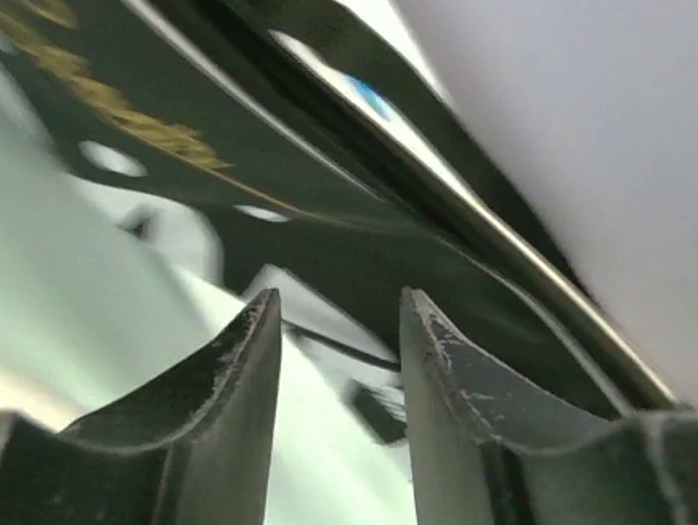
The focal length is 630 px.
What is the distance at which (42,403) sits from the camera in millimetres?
319

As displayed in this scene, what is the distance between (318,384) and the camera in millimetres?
453

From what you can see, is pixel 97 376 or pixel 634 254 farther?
pixel 634 254

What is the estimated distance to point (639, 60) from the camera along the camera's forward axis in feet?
2.051

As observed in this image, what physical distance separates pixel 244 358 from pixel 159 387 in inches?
0.60

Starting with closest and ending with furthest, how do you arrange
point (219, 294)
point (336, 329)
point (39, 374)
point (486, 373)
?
point (486, 373), point (336, 329), point (39, 374), point (219, 294)

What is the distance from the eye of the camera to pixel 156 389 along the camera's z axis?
0.294ft

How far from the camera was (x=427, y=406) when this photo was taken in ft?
0.359

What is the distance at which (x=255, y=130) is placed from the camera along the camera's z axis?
0.666ft

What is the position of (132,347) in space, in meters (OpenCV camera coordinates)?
(-0.124, 0.048, 0.361)

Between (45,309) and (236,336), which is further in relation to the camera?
(45,309)

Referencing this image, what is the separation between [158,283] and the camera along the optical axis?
382 millimetres

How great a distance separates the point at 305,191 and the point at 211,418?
15.2 cm

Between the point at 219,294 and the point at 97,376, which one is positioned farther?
the point at 219,294

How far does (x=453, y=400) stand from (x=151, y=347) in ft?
1.028

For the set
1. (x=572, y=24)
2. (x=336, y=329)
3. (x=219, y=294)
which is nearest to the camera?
(x=336, y=329)

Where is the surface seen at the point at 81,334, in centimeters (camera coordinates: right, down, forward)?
(-14.6, 3.9, 34.2)

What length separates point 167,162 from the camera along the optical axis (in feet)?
0.805

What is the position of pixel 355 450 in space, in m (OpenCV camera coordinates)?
(0.005, 0.136, 0.464)

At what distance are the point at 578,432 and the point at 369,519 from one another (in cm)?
42.2

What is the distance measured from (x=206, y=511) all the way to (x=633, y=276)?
0.790 metres

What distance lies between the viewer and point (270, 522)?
40.1 centimetres

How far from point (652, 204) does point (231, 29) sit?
65.1cm
